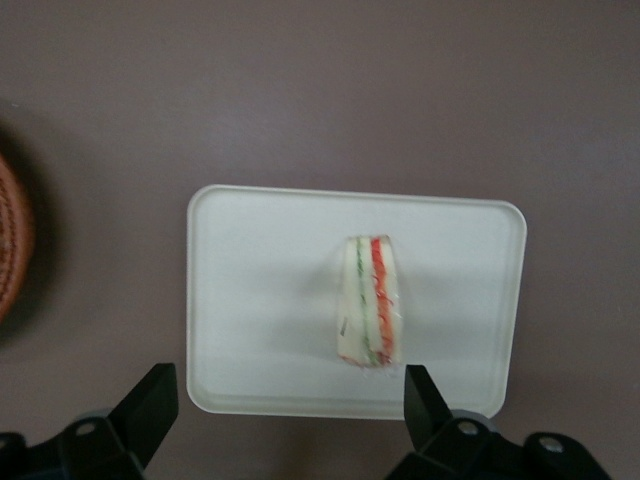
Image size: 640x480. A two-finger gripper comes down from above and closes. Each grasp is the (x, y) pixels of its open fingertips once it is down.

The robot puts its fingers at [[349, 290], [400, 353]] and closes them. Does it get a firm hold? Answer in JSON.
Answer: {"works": false, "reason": "slips"}

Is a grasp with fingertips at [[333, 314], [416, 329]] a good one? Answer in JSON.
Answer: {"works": true}

